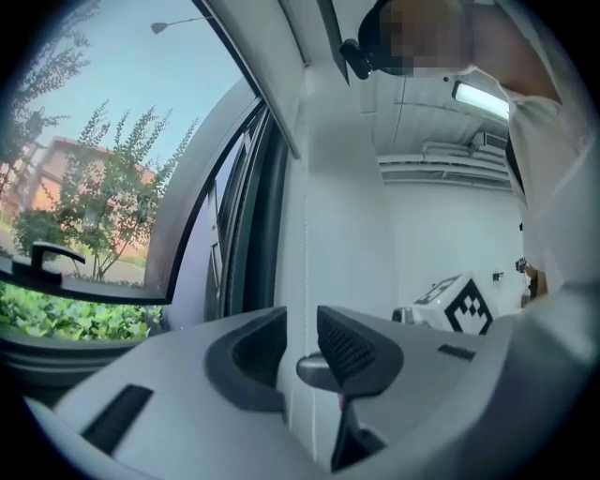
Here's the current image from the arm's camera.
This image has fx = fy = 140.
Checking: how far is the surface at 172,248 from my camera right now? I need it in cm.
28.2 cm

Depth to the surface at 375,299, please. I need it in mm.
213 mm

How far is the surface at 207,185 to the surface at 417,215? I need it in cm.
221.5 cm

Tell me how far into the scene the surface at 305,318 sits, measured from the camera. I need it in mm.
242 mm

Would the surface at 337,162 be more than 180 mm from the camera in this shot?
yes

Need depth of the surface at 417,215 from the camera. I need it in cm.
157.0 cm

